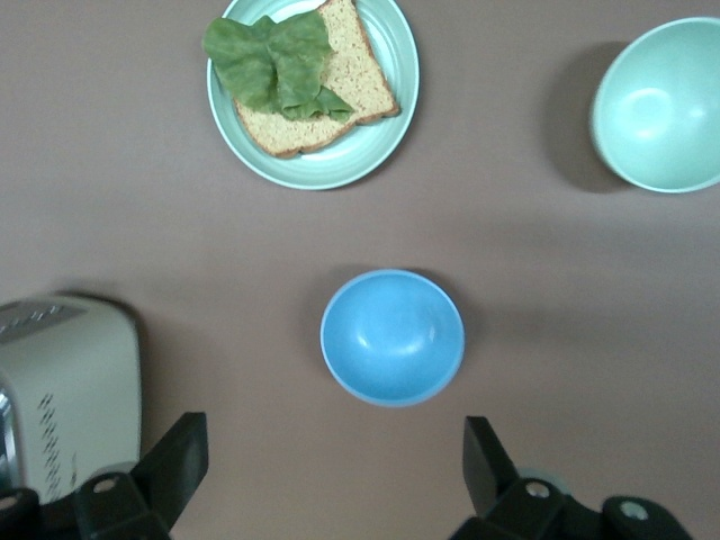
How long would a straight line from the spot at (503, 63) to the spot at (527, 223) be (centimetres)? ~15.3 cm
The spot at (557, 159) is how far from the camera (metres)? 0.419 m, roughly.
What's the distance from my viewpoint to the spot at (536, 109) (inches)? I'd estimate 16.2 in.
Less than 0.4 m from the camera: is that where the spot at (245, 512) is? No
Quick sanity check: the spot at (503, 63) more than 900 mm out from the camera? No
